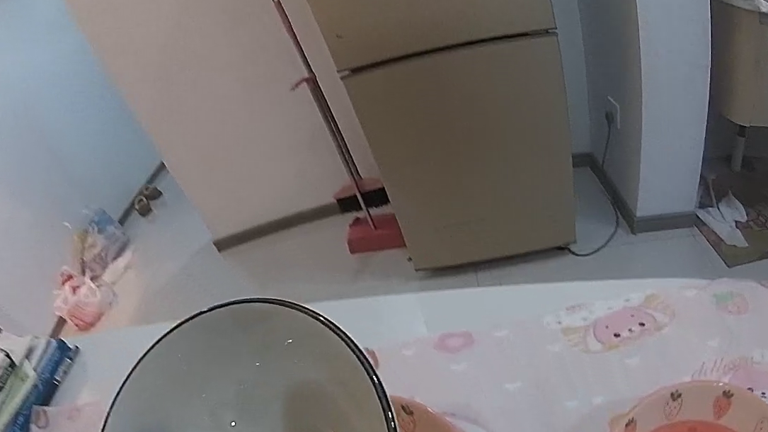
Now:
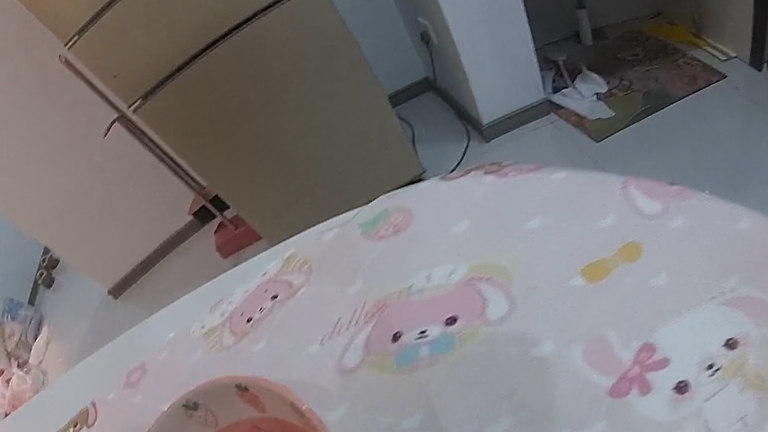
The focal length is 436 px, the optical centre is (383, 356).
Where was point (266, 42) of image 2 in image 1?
[493, 69]
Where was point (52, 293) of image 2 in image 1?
[146, 222]
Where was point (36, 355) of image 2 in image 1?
[111, 275]
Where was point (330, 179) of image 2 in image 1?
[493, 218]
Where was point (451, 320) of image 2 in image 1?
out of view
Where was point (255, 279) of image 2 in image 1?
[617, 300]
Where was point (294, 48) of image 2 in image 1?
[515, 85]
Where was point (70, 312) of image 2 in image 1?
[162, 247]
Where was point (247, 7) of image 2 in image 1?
[488, 28]
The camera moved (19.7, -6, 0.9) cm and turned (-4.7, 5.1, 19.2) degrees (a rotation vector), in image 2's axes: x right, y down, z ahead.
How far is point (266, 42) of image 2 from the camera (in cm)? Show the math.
Match in image 1: (493, 69)
Lens distortion: too large to triangulate
Estimated depth ≈ 74.5 cm
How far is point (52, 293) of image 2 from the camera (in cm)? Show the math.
Match in image 1: (146, 222)
Lens distortion: too large to triangulate
Estimated depth ≈ 230.7 cm
